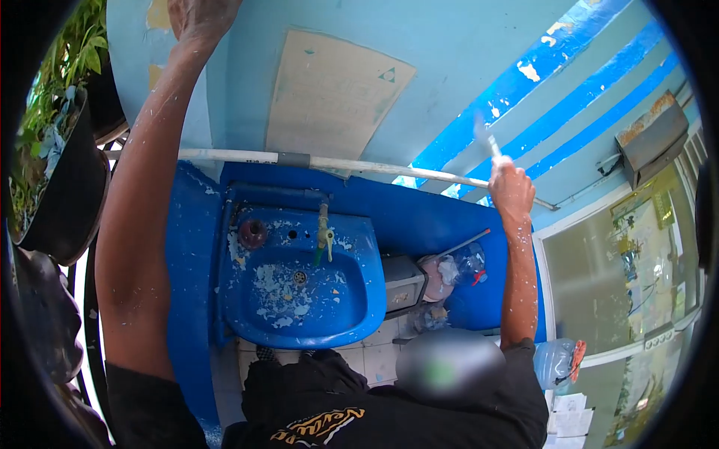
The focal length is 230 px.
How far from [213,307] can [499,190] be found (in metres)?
0.64

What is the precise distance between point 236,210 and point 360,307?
541mm

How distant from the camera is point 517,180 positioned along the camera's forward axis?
326mm

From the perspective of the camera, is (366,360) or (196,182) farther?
(366,360)

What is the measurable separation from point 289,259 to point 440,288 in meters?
1.00

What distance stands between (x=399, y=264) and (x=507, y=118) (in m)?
0.87

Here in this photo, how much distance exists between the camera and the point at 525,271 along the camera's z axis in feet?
1.00

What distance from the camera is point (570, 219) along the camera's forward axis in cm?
83.5

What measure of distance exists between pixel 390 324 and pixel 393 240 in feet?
2.39

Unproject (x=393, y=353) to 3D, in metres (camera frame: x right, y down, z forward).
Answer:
(0.236, 1.042, 1.534)

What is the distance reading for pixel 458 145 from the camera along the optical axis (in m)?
0.54

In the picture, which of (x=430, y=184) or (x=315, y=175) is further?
(x=430, y=184)

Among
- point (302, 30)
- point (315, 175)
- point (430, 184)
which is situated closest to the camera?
point (302, 30)

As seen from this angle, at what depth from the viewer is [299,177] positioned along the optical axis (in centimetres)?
60.8

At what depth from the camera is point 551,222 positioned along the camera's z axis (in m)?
0.92

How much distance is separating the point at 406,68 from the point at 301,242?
23.80 inches

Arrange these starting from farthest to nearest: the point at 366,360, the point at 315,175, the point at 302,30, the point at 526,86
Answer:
the point at 366,360, the point at 315,175, the point at 526,86, the point at 302,30

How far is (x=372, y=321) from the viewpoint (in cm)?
73.7

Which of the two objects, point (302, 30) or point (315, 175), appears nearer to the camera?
point (302, 30)

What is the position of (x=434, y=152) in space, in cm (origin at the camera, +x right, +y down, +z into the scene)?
(21.3, -19.2, 63.6)

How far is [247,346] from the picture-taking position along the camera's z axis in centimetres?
115.4

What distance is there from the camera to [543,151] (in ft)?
1.79

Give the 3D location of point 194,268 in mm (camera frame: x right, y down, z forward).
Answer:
(-347, 105, 375)
